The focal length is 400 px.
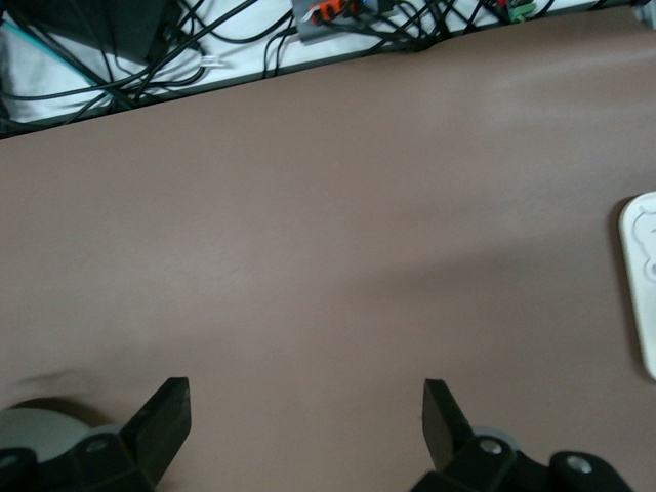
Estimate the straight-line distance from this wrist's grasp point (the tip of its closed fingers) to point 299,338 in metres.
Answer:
0.307

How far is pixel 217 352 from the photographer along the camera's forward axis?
0.471 metres

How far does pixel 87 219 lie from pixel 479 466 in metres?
0.509

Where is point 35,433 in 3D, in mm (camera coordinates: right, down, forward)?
(-310, 191, 413)

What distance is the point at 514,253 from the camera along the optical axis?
0.457 meters

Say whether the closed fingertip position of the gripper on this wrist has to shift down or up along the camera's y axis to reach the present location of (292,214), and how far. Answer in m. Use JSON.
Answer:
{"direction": "up", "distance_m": 0.104}

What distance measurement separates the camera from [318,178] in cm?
46.2

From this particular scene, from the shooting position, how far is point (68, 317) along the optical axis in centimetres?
47.7

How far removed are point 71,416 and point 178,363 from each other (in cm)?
15.1

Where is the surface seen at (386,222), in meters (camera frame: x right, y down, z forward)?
(0.064, -0.032, 0.461)

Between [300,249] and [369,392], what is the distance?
0.186m

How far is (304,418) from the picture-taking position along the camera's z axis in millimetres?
469

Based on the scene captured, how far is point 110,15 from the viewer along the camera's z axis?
458 mm

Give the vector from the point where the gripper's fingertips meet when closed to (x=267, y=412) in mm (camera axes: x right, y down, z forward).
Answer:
(-66, 131, 307)

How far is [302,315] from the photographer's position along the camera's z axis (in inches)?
18.37

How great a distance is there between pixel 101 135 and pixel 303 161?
0.244 m

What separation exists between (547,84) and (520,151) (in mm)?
82

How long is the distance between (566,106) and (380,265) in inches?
11.04

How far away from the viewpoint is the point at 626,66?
0.448 metres

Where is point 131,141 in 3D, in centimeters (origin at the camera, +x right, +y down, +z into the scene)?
(-23.7, -12.9, 47.0)

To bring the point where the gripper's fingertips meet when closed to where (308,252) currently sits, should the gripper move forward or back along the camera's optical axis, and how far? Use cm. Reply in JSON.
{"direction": "forward", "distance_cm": 30.0}

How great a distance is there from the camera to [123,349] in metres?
0.476
